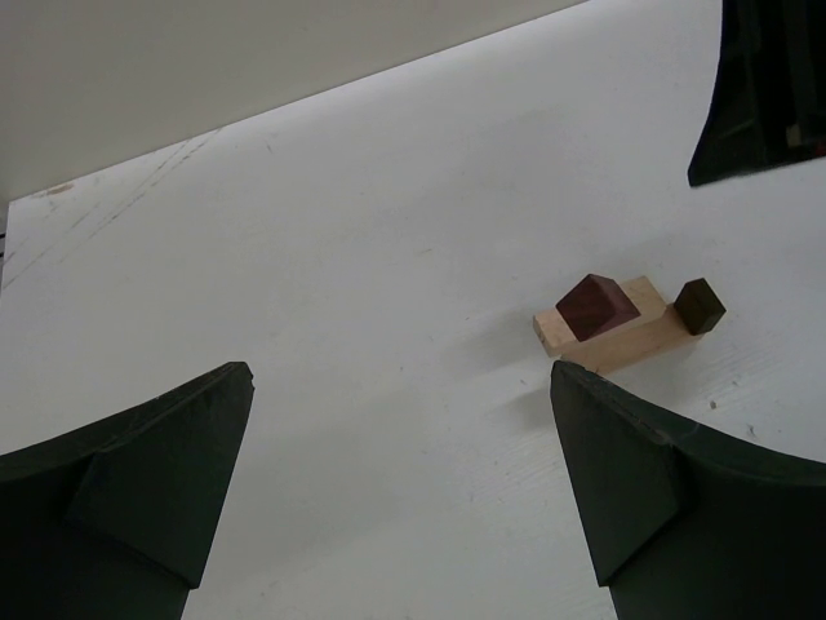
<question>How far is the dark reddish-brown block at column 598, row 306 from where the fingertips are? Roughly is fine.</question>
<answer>About 178 millimeters from the dark reddish-brown block at column 598, row 306.</answer>
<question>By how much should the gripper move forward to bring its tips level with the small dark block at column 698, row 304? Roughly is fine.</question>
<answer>It's 143 millimeters.</answer>
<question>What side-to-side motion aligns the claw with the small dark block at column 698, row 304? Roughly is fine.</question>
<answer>202 millimeters right, more or less.</answer>
